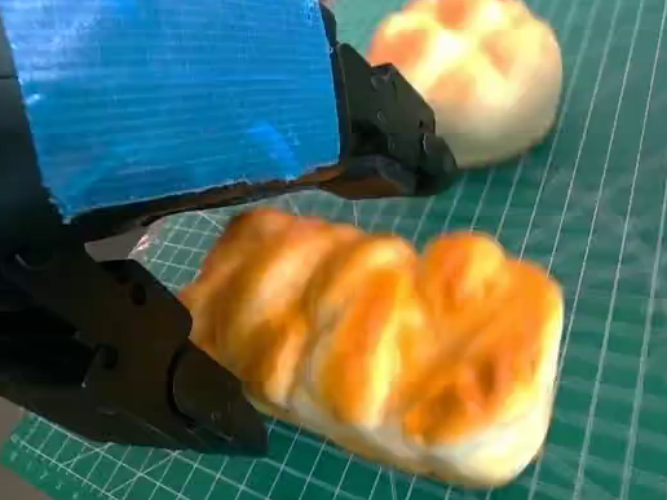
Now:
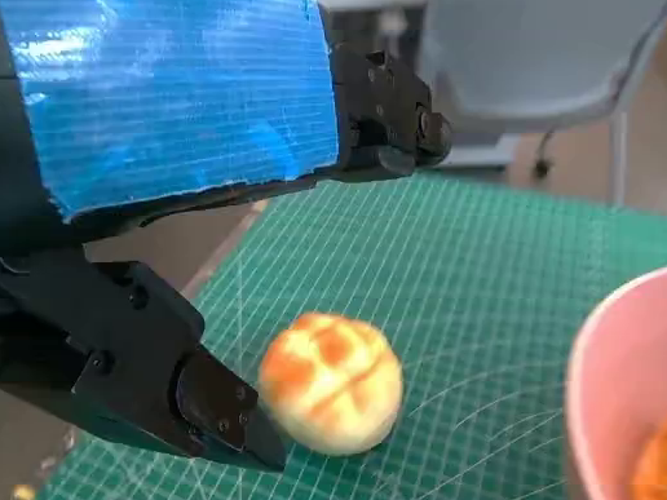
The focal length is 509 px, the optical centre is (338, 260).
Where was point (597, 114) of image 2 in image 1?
out of view
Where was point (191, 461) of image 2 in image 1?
[296, 208]
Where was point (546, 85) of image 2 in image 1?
out of view
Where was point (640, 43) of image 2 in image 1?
out of view
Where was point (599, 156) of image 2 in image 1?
out of view
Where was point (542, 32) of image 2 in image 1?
out of view
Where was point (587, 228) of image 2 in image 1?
out of view
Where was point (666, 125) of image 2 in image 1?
out of view
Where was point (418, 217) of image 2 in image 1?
out of view
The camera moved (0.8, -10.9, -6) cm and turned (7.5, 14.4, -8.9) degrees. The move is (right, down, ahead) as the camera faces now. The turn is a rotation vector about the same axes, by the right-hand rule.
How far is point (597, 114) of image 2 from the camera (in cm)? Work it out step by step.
In image 1: out of view, so can't triangulate
Depth by eye: about 92.3 cm
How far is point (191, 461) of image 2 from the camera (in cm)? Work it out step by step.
In image 1: (296, 208)
Lens distortion: small
With the camera's turn undone = (296, 208) rotated by (-7.5, -14.4, 8.9) degrees = (166, 257)
Parallax in y = 257 - 461 = -204 px
Pixels from centre = 257 - 260 = -3 px
Depth = (focal length * move down - pixels from centre * move ahead) / parallax = (509 * (-10.9) - (-3) * (-6)) / (-204) = (-5548.1 - 18) / (-204) = -5566.1 / (-204) = 27.3 cm
